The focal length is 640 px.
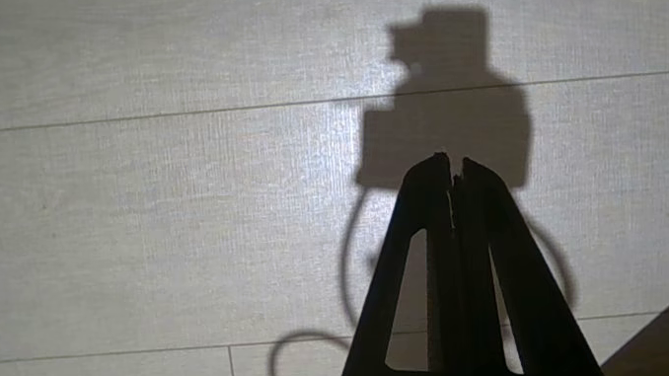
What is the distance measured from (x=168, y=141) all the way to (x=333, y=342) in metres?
0.218

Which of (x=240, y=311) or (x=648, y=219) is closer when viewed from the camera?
(x=648, y=219)

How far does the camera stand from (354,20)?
516mm

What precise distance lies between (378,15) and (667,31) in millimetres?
230

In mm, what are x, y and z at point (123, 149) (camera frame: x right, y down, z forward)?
(-173, -32, 552)

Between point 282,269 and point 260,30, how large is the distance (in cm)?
19.8

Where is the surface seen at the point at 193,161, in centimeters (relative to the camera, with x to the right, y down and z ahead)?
(-11.5, -2.2, 54.6)

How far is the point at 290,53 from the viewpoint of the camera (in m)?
0.525

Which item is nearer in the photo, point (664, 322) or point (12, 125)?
point (664, 322)

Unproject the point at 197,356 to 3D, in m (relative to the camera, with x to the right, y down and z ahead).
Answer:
(-0.118, 0.148, 0.568)

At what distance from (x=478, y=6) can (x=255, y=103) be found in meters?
0.195

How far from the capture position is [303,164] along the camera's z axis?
1.756 feet

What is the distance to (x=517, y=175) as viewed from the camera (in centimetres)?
51.6

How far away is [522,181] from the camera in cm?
51.6

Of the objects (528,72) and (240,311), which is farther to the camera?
(240,311)

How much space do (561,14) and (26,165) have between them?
45.8cm

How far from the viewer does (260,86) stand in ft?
1.744

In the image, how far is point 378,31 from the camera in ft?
1.690

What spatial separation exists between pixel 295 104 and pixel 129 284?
0.212m

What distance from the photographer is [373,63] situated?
51.9 cm

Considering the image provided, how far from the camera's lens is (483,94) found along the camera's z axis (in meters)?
0.512
